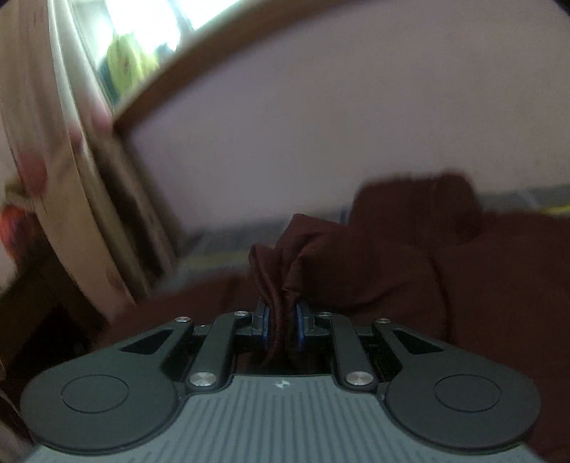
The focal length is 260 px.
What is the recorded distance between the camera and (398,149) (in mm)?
349

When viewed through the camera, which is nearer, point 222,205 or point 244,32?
point 244,32

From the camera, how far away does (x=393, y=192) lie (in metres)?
0.311

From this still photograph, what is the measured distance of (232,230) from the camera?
570 mm

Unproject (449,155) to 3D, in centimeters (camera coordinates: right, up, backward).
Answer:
(24.2, 13.4, -31.7)

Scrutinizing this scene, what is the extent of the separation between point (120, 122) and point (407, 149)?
633 mm

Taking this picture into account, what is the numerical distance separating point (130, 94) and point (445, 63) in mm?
632

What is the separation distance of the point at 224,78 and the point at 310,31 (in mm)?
173

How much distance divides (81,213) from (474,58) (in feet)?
2.559

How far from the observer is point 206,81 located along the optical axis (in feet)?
1.336

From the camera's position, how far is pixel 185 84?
0.427 m

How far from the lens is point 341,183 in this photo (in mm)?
428

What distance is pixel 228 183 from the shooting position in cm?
53.1

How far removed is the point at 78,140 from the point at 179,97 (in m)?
0.248

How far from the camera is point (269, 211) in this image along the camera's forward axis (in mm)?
530

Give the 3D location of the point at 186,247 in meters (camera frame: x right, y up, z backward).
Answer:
(-0.230, 0.003, -0.629)

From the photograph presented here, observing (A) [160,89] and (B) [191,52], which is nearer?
(B) [191,52]

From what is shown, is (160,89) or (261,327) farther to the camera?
(160,89)

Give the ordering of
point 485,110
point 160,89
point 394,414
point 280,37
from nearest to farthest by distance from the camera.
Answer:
point 394,414 < point 485,110 < point 280,37 < point 160,89

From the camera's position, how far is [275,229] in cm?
49.6

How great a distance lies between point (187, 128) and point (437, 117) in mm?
456

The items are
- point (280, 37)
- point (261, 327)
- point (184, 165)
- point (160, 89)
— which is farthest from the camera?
point (184, 165)

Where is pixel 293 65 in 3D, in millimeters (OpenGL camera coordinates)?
(19, 274, -337)
